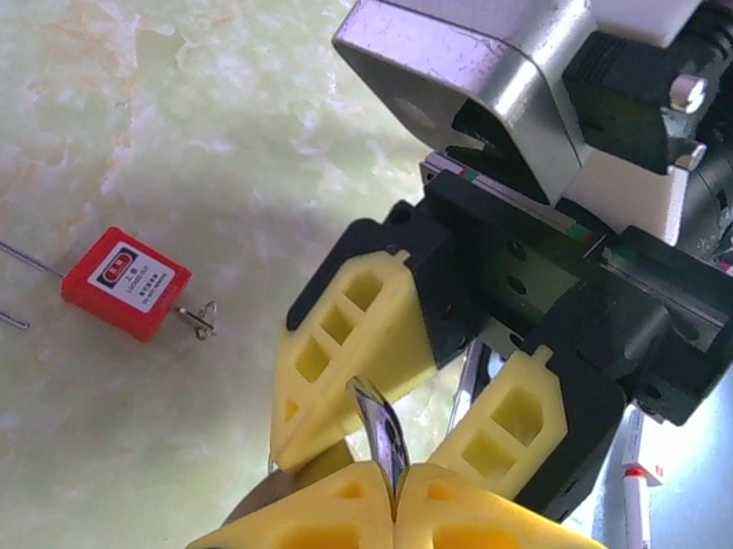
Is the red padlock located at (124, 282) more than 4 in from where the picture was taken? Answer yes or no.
Yes

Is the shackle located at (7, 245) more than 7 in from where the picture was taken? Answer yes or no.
Yes

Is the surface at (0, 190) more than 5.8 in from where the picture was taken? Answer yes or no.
Yes

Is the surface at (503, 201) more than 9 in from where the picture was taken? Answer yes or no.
No

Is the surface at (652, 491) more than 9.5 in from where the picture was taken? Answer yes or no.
Yes

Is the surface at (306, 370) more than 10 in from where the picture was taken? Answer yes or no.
No

